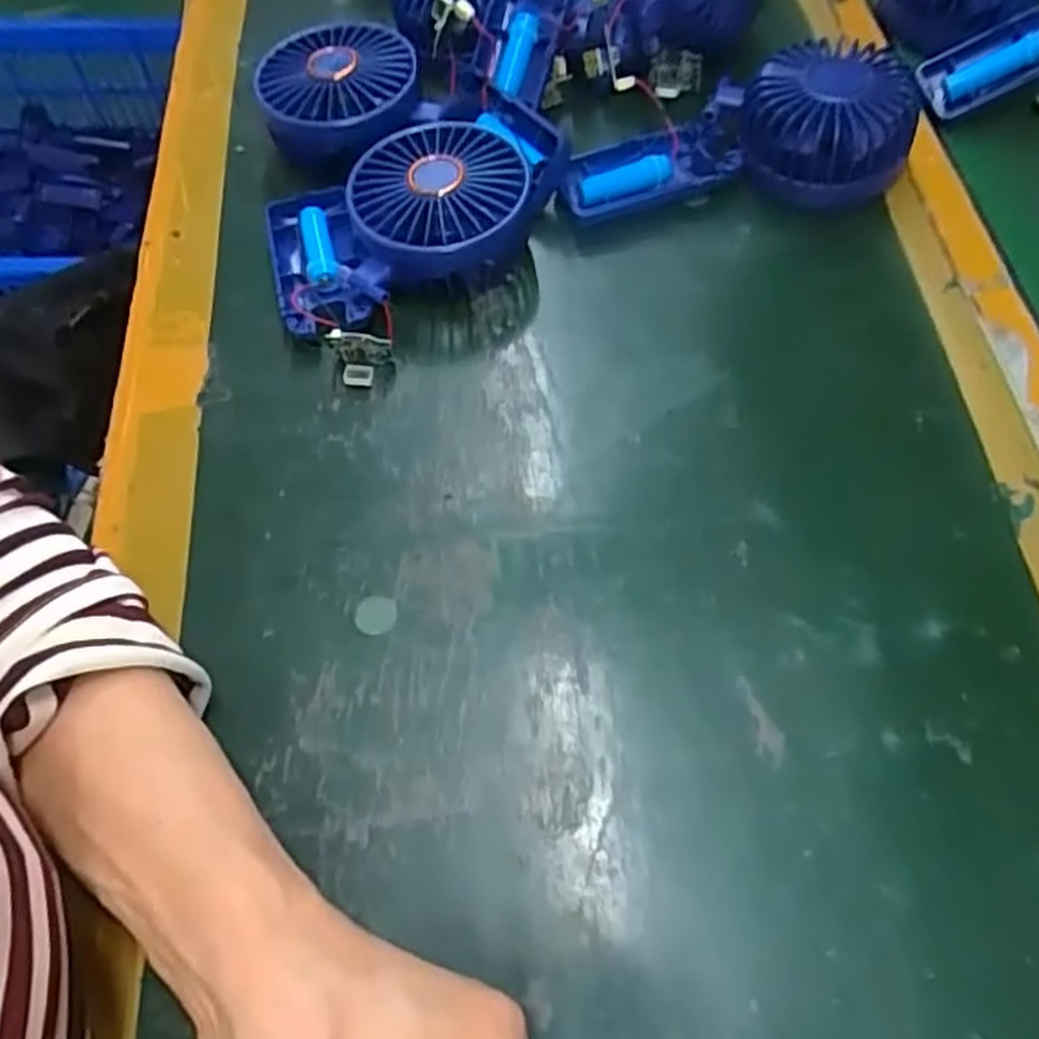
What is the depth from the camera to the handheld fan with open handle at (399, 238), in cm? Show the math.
Opposite edges: (289, 335), (513, 138)
Physical size across the line of sight ≈ 14.6 cm
Size in pixels = √((513 - 289)² + (335 - 138)²) = 298 px
Focal length ≈ 810 px
Distance = focal length · physical size / size in pixels = 810 · 14.6 / 298 = 39.7 cm
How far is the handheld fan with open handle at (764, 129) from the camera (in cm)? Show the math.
Opposite edges: (569, 161), (912, 141)
Physical size across the line of sight ≈ 17.3 cm
Size in pixels = √((912 - 569)² + (161 - 141)²) = 344 px
Distance = focal length · physical size / size in pixels = 810 · 17.3 / 344 = 40.7 cm
